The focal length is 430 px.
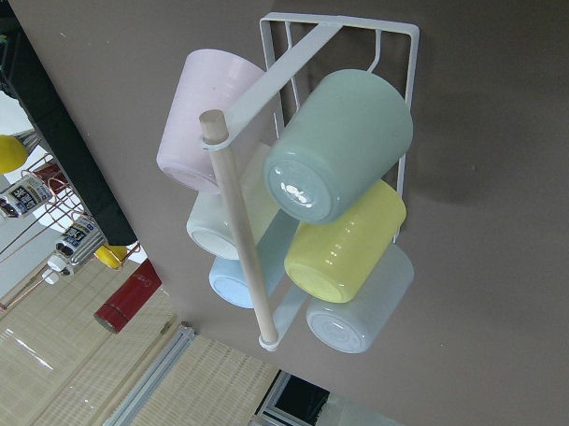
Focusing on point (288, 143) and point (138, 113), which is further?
point (138, 113)

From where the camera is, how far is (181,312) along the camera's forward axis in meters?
0.98

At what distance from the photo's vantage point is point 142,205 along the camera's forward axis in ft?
2.37

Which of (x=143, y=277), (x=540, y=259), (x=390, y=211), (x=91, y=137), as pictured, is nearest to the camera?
(x=390, y=211)

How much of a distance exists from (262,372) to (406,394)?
2.790 feet

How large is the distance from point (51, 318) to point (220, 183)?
1.79m

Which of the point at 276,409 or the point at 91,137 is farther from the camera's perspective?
the point at 276,409

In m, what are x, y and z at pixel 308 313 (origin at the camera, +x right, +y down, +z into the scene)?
(0.020, 0.082, 0.355)

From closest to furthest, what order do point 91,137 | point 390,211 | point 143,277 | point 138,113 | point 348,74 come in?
point 348,74 → point 390,211 → point 138,113 → point 91,137 → point 143,277

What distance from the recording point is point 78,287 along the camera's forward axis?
72.29 inches

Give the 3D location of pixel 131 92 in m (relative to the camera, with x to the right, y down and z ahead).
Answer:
(-0.189, -0.149, 0.536)

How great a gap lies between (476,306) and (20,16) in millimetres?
652

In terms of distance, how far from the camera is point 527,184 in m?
0.36

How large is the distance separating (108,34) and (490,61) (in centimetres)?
39.7

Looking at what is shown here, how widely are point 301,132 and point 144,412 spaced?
53.29 inches

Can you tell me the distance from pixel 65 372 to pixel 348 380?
4.241 feet

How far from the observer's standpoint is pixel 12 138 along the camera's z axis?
0.76 meters

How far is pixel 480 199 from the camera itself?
39.1 centimetres

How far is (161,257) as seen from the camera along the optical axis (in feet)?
2.71

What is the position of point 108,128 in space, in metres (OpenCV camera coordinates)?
(-0.248, -0.119, 0.614)

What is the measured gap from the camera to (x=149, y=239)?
798 mm

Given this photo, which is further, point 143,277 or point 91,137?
point 143,277

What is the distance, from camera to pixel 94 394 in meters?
1.47
